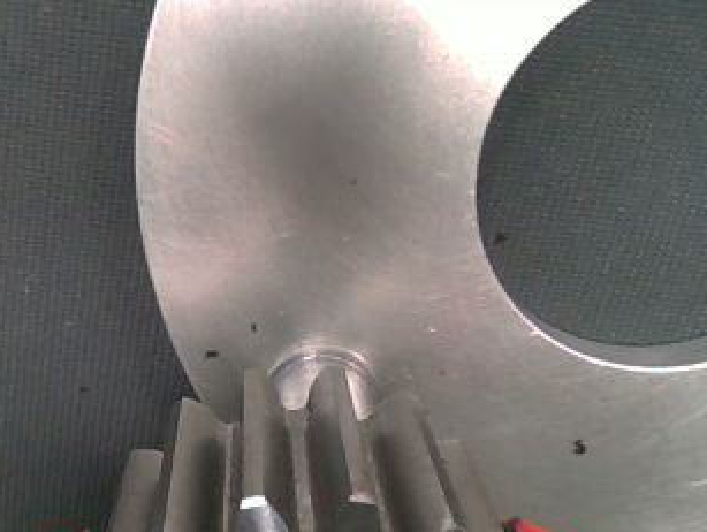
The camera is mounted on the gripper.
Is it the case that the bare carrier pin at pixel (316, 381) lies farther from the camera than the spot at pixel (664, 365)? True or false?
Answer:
False
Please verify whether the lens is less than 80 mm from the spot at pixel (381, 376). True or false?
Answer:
False
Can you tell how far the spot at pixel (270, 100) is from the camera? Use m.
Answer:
0.110 m
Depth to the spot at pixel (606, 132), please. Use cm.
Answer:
12.1 cm
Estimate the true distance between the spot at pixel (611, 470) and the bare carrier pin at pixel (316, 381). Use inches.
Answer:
2.0 in
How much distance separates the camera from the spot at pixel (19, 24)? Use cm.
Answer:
11.2 cm
